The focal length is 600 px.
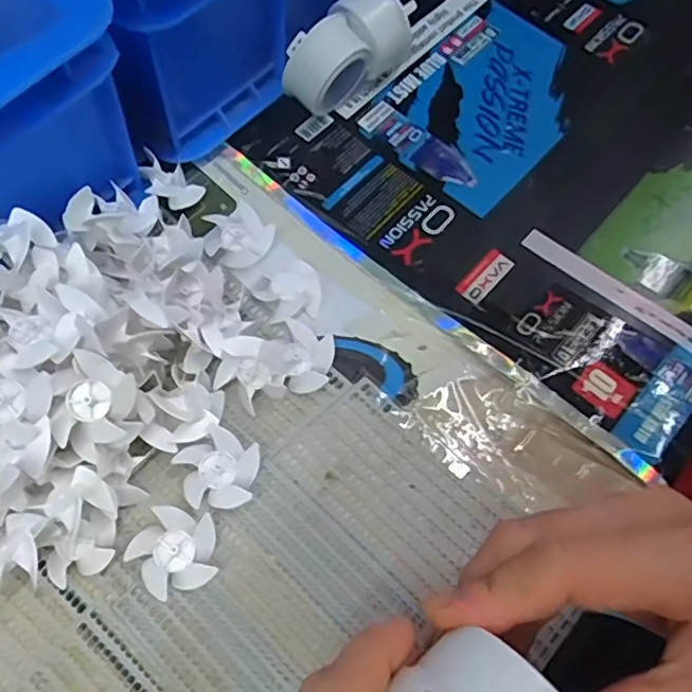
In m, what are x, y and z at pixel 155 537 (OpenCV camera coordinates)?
(-0.087, 0.088, 0.264)

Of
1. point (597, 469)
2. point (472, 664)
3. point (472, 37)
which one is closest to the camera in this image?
point (472, 664)

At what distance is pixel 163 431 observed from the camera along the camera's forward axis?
11.01 inches

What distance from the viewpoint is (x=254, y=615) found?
265mm

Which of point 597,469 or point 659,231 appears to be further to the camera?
point 659,231

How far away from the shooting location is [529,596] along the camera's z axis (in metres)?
0.173

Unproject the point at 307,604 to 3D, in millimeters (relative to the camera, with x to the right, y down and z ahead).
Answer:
(-18, 118, 270)

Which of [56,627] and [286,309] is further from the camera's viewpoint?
[286,309]

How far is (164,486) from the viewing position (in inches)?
11.20

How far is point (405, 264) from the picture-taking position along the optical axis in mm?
351

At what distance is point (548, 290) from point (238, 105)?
0.213m

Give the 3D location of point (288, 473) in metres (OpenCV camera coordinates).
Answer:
(-0.029, 0.063, 0.295)

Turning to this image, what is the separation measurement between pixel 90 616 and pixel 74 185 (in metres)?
0.221

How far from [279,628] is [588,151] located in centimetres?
33.8

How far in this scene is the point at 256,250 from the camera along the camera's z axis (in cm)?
33.7

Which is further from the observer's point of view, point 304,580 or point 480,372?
point 480,372

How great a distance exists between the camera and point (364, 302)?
34.0cm

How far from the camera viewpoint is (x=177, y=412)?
277mm

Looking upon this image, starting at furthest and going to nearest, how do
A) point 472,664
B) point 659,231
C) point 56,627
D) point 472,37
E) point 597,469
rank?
point 472,37, point 659,231, point 597,469, point 56,627, point 472,664

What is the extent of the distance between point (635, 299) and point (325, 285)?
0.171m

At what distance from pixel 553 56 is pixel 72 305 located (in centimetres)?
36.1

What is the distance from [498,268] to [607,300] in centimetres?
6.1

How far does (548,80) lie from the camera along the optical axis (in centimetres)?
42.1
